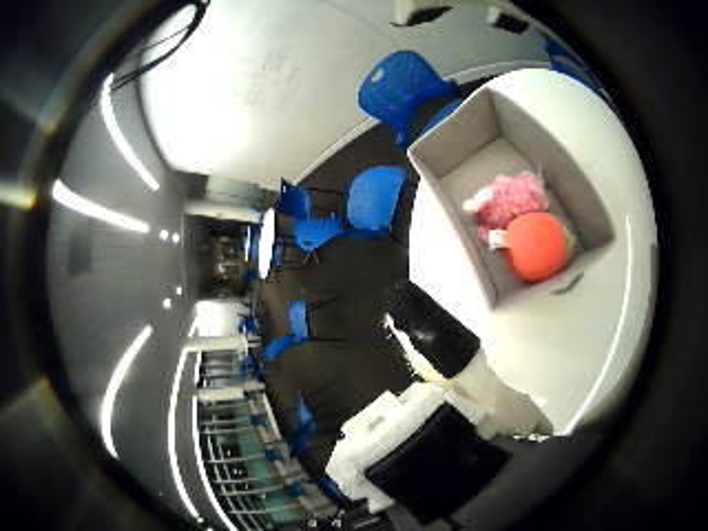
(1) Estimate depth: point (476, 160).
Solution: 0.30 m
(2) Estimate depth: point (246, 144).
Solution: 2.08 m
(3) Estimate depth: point (481, 138).
Solution: 0.26 m
(4) Estimate depth: point (366, 363).
Solution: 1.64 m
(5) Estimate depth: point (324, 264).
Solution: 2.40 m
(6) Estimate depth: point (383, 355).
Solution: 1.49 m
(7) Kindly provide the distance between point (383, 355) and point (366, 363).
Solution: 0.29 m
(8) Guess how far point (259, 160) is from the lens.
Solution: 2.60 m
